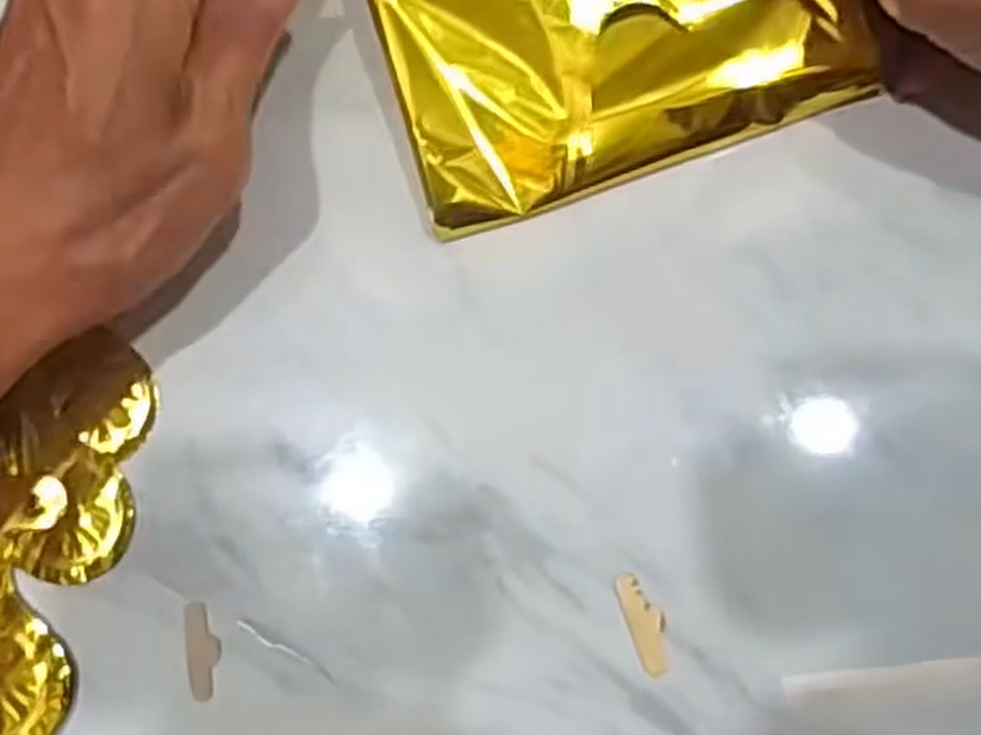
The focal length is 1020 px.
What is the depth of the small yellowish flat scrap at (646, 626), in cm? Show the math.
Edge pixels: (626, 573), (663, 676)
Physical span ≈ 3.0 cm
Span in the image = sqrt((663 - 626)^2 + (676 - 573)^2) = 109 px
Depth = focal length * physical span / span in the image = 1020 * 3.0 / 109 = 28.1 cm
